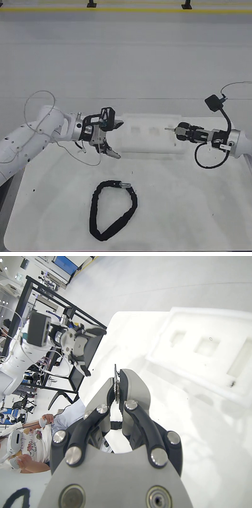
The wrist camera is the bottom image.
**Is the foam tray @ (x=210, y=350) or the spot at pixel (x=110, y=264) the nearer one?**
It looks like the foam tray @ (x=210, y=350) is nearer.

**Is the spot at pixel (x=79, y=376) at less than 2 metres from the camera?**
Yes.

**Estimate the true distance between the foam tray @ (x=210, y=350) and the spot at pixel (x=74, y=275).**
Looks like 590.9 centimetres.

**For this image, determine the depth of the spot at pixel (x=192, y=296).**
Depth: 97.3 centimetres.

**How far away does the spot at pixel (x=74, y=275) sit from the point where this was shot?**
Somewhere near 394.1 centimetres.

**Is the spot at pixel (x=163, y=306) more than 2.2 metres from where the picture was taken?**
No.

